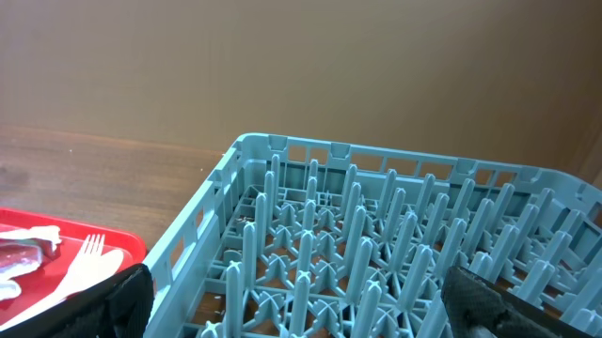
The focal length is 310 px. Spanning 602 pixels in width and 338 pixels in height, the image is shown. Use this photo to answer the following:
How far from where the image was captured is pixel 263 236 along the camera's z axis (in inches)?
14.54

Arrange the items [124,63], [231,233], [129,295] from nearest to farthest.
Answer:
1. [129,295]
2. [231,233]
3. [124,63]

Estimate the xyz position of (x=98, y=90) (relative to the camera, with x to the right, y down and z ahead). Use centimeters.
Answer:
(-40.2, -15.7, 60.9)

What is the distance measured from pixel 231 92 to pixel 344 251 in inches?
14.52

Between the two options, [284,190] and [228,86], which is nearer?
[284,190]

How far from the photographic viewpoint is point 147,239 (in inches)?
14.76

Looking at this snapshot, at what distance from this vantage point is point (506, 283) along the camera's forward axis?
0.358 metres

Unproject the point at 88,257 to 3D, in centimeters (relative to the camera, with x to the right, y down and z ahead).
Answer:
(-22.5, 9.7, 32.6)

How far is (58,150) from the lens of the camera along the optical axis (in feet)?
1.867

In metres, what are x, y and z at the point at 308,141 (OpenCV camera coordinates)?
(0.016, -0.040, 0.456)

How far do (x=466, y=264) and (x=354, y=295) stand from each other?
160 mm

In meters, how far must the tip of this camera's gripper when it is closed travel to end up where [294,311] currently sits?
0.182

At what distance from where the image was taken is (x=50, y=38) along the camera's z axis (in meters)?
0.573

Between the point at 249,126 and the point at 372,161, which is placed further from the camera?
the point at 249,126

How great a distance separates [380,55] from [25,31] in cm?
66.2

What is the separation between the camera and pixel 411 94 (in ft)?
1.811

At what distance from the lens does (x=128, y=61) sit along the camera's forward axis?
0.578 m

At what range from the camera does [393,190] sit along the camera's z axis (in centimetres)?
46.9

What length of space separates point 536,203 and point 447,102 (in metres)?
0.216

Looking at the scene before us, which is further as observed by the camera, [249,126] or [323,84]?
[249,126]

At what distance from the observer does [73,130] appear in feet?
2.142

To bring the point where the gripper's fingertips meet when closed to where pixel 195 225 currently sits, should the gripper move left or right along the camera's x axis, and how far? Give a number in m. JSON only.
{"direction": "left", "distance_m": 0.094}

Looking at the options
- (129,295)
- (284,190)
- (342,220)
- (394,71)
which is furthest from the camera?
(394,71)

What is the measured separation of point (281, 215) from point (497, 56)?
449 mm

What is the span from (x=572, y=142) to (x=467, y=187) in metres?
0.288

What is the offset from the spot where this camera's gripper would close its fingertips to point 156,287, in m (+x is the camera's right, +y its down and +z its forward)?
(-0.103, 0.053, 0.127)

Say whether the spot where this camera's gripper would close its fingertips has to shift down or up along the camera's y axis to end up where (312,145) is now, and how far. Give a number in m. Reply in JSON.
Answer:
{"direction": "up", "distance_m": 0.068}
